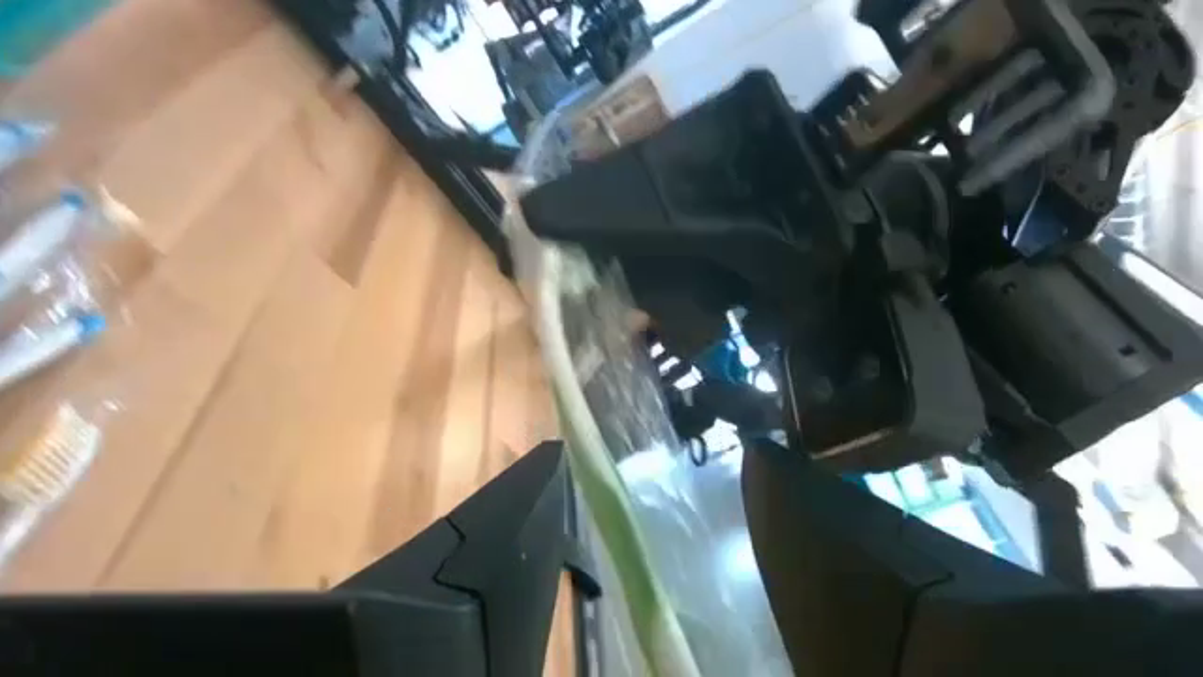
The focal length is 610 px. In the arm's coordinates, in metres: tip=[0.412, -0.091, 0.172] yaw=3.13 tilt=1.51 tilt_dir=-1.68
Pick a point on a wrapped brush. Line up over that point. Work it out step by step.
Wrapped brush: pixel (49, 457)
Going straight down, the gripper lands: below the image
Gap right in the image ≈ -0.055 m
Gap up in the image ≈ 0.054 m
Image right, in the arm's axes = (cos(yaw), sin(yaw)) = (cos(3.13), sin(3.13)) = (-1.000, 0.012)
Image up, in the arm's axes = (-sin(yaw), cos(yaw)) = (-0.012, -1.000)
Move = gap right * image right + gap up * image up = -0.055 * (-1.000, 0.012) + 0.054 * (-0.012, -1.000) = (0.054, -0.055) m
Goal = tip + move = (0.412, -0.091) + (0.054, -0.055) = (0.466, -0.146) m
Distance to move = sqrt(0.054^2 + (-0.055)^2) = 0.077 m
Lined up before moving (within 0.02 m)? 0.077 >= 0.02, so no
